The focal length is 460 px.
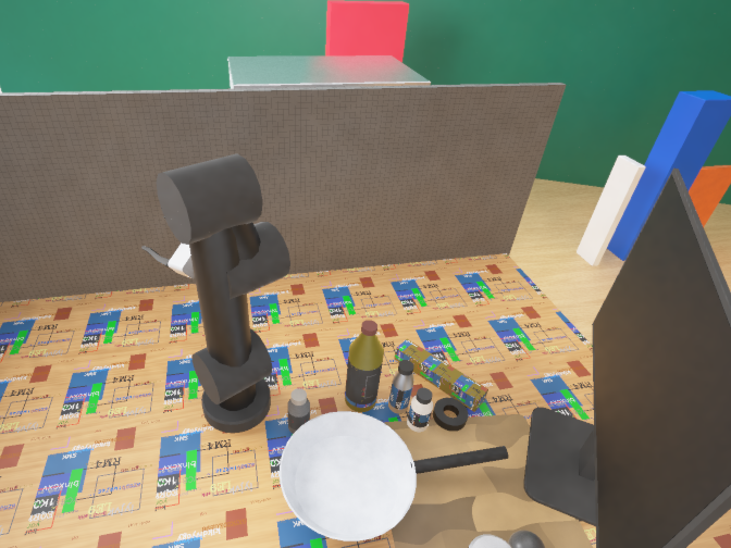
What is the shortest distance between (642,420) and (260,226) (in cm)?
63.0

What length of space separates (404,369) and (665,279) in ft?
1.47

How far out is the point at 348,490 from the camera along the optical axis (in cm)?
81.2

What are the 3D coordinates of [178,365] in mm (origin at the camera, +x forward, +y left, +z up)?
(1001, 425, -209)

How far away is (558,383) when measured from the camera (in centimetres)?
107.7

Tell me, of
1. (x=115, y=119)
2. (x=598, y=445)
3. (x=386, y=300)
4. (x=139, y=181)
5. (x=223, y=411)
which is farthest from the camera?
(x=386, y=300)

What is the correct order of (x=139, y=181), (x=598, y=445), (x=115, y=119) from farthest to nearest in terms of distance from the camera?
(x=139, y=181) > (x=115, y=119) > (x=598, y=445)

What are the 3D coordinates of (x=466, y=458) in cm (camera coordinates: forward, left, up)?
(82.7, -17.5, -32.7)

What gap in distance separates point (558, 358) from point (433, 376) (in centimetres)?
33.7

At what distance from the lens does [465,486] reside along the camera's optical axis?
2.786ft

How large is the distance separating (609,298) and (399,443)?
0.54m

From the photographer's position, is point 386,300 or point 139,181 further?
point 386,300

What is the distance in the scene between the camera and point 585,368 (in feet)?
3.69

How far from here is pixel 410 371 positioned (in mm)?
896

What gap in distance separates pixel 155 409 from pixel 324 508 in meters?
0.40

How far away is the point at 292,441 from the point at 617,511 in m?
0.51

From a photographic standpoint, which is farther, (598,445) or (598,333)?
(598,333)

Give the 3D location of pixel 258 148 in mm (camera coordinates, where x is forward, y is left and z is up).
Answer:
(1067, 258, 299)

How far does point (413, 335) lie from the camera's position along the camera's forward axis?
1.16 metres

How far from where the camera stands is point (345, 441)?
890 mm

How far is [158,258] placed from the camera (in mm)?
853

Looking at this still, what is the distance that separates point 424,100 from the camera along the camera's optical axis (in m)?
1.12
